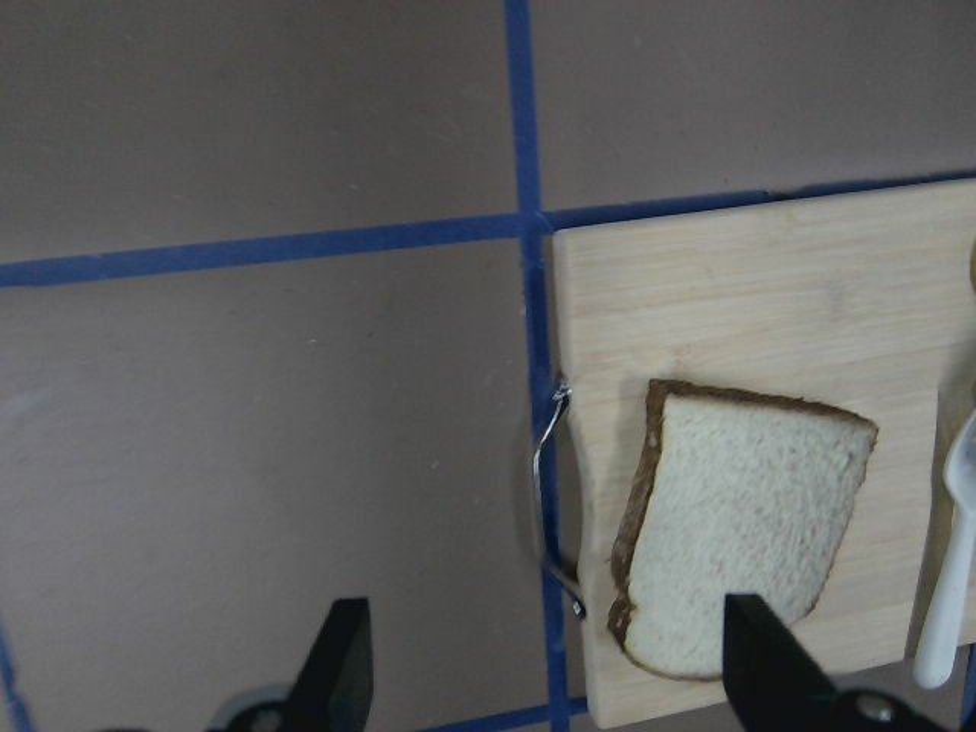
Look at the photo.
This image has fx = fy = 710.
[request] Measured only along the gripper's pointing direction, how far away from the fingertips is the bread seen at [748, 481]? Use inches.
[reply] 5.9
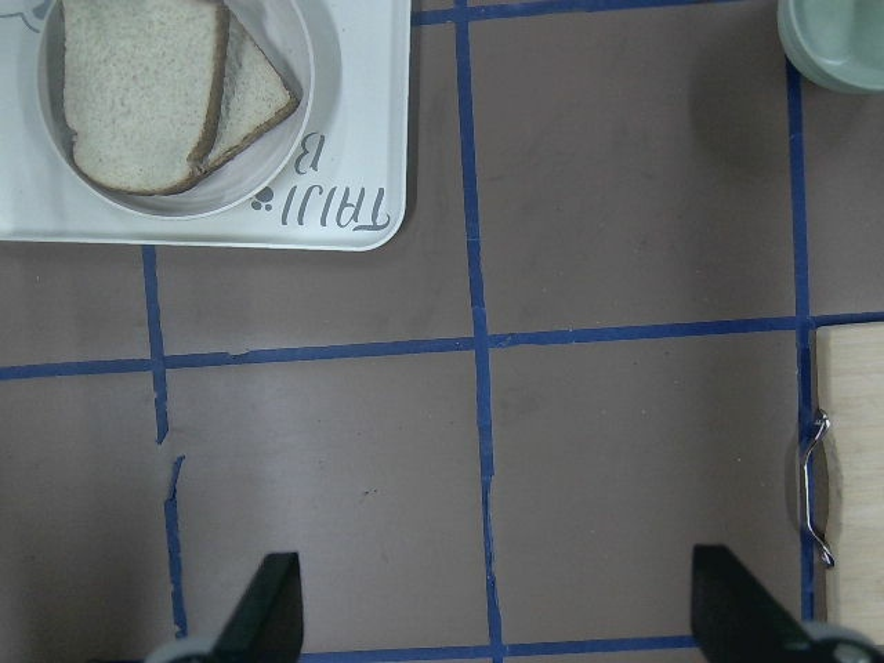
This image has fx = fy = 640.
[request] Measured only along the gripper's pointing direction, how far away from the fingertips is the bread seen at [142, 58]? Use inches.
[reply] 11.5
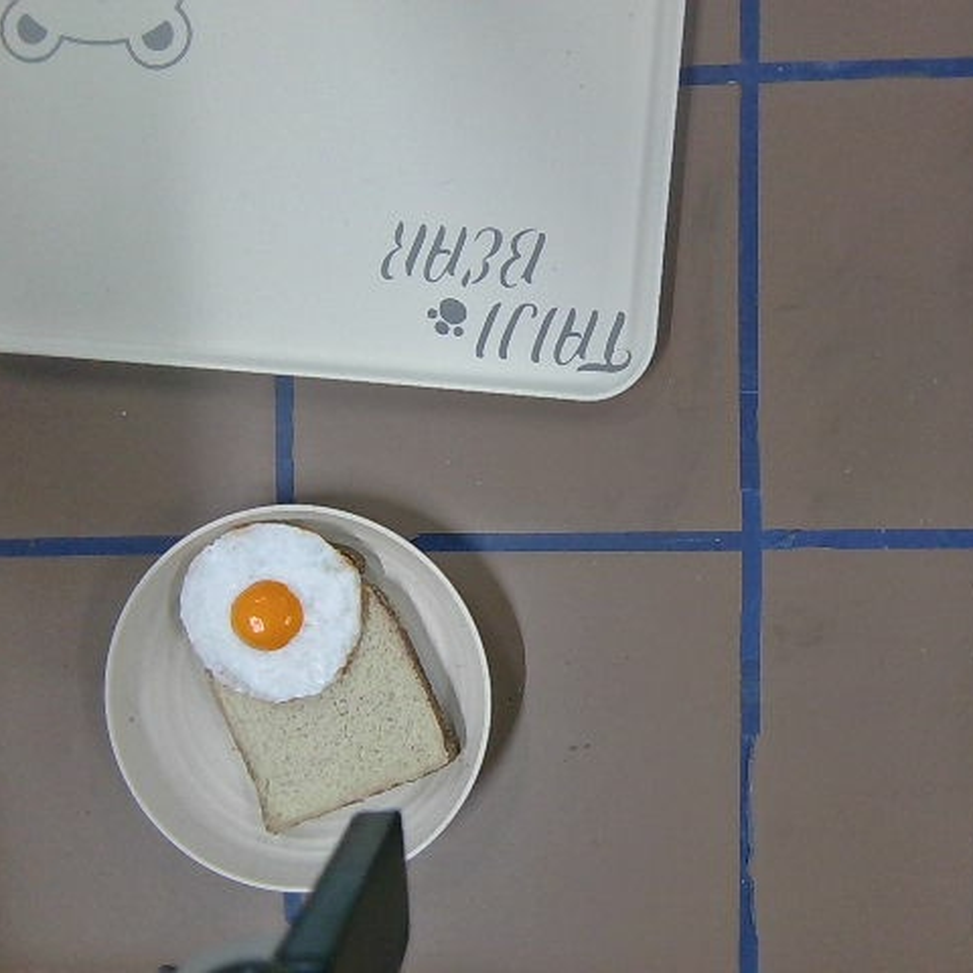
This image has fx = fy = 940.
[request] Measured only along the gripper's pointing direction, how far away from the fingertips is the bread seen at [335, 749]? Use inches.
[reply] 12.2
